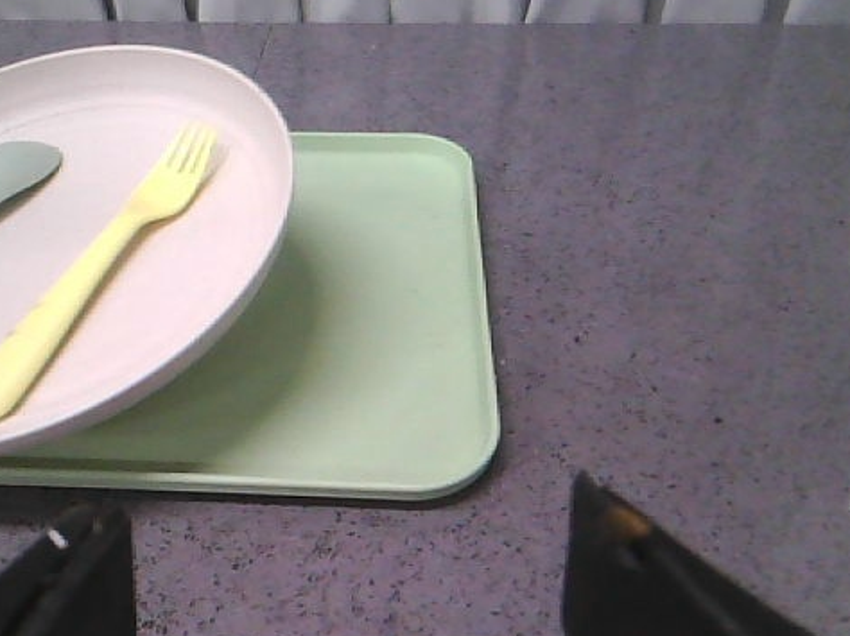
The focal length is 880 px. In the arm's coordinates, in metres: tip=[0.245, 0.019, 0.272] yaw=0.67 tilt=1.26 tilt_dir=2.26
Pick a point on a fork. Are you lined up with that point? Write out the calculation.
Fork: at (6, 375)
Going straight down, the gripper lands: below the picture
Offset right in the picture ≈ -0.136 m
Offset up in the picture ≈ 0.186 m
Picture right, in the arm's axes = (cos(yaw), sin(yaw)) = (cos(0.67), sin(0.67)) = (0.784, 0.621)
Picture up, in the arm's axes = (-sin(yaw), cos(yaw)) = (-0.621, 0.784)
Move = offset right × picture right + offset up × picture up = -0.136 × (0.784, 0.621) + 0.186 × (-0.621, 0.784) = (-0.222, 0.061) m
New position = tip + move = (0.245, 0.019) + (-0.222, 0.061) = (0.023, 0.080) m
Distance to move = √((-0.222)² + 0.061²) = 0.230 m
Lined up (within 0.02 m)? 0.230 ≥ 0.02, so no
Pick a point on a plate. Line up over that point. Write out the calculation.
Plate: at (110, 103)
Going straight down, the gripper lands: below the picture
Offset right in the picture ≈ -0.115 m
Offset up in the picture ≈ 0.339 m
Picture right, in the arm's axes = (cos(yaw), sin(yaw)) = (cos(0.67), sin(0.67)) = (0.784, 0.621)
Picture up, in the arm's axes = (-sin(yaw), cos(yaw)) = (-0.621, 0.784)
Move = offset right × picture right + offset up × picture up = -0.115 × (0.784, 0.621) + 0.339 × (-0.621, 0.784) = (-0.301, 0.194) m
New position = tip + move = (0.245, 0.019) + (-0.301, 0.194) = (-0.056, 0.213) m
Distance to move = √((-0.301)² + 0.194²) = 0.358 m
Lined up before the move (within 0.02 m)? 0.358 ≥ 0.02, so no
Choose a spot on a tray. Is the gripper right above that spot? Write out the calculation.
Tray: at (350, 384)
Going straight down, the gripper lands: below the picture
Offset right in the picture ≈ -0.004 m
Offset up in the picture ≈ 0.203 m
Picture right, in the arm's axes = (cos(yaw), sin(yaw)) = (cos(0.67), sin(0.67)) = (0.784, 0.621)
Picture up, in the arm's axes = (-sin(yaw), cos(yaw)) = (-0.621, 0.784)
Move = offset right × picture right + offset up × picture up = -0.004 × (0.784, 0.621) + 0.203 × (-0.621, 0.784) = (-0.129, 0.157) m
New position = tip + move = (0.245, 0.019) + (-0.129, 0.157) = (0.116, 0.176) m
Distance to move = √((-0.129)² + 0.157²) = 0.203 m
Lined up (within 0.02 m)? 0.203 ≥ 0.02, so no
